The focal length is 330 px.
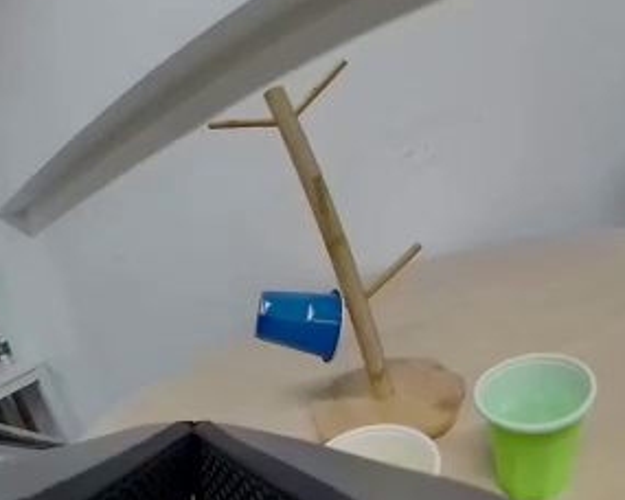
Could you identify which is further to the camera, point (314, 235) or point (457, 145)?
point (314, 235)

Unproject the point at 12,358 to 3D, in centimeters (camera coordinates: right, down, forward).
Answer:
(-133.7, 53.3, 106.4)

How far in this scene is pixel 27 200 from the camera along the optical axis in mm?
1099

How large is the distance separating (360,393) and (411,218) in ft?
1.947

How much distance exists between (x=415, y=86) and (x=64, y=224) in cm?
136.9

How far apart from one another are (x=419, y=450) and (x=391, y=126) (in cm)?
79.0

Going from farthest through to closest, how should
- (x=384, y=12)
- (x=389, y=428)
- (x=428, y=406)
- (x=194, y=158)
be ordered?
(x=194, y=158) > (x=384, y=12) > (x=428, y=406) > (x=389, y=428)

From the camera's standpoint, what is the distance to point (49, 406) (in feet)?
3.281

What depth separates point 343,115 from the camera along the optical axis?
854 mm

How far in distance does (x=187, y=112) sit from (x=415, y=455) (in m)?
1.021

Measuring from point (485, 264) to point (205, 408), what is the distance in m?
0.576

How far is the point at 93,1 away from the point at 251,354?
1159mm

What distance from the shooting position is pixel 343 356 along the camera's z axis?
1.618 feet

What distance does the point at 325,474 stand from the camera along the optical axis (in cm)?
8.1

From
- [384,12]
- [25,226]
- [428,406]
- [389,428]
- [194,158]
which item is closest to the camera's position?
[389,428]

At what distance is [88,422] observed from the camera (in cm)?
119.1

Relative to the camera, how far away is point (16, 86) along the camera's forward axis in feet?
2.872

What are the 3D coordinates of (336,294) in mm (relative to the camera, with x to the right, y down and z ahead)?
(24, 43, 329)

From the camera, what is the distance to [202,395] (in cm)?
47.9

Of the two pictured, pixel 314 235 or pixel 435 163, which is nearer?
pixel 435 163

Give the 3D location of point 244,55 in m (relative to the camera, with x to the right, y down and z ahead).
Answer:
(-0.164, -0.559, 0.864)

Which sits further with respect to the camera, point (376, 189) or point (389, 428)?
point (376, 189)

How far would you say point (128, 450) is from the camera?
0.255 ft
